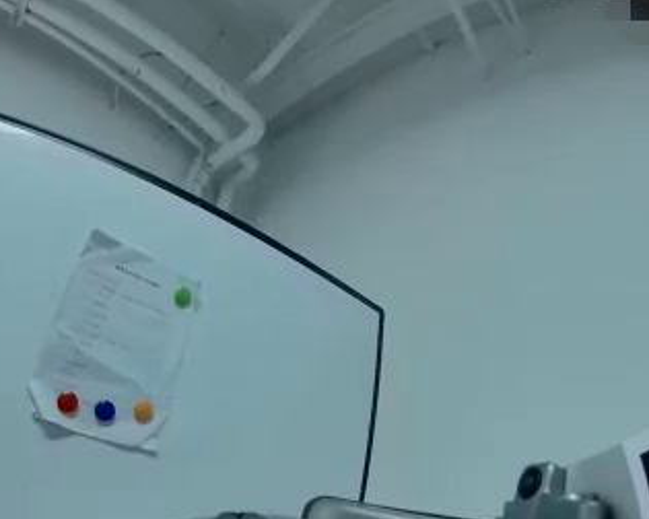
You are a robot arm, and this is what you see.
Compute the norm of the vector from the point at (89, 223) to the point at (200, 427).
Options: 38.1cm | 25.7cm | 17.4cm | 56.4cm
38.1cm
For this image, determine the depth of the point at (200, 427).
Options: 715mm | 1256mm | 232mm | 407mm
407mm
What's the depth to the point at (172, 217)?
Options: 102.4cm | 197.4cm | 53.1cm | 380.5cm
53.1cm
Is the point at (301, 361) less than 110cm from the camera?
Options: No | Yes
Yes
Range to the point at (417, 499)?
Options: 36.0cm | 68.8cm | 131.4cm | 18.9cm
68.8cm
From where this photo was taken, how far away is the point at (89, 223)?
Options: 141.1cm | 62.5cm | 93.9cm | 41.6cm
41.6cm
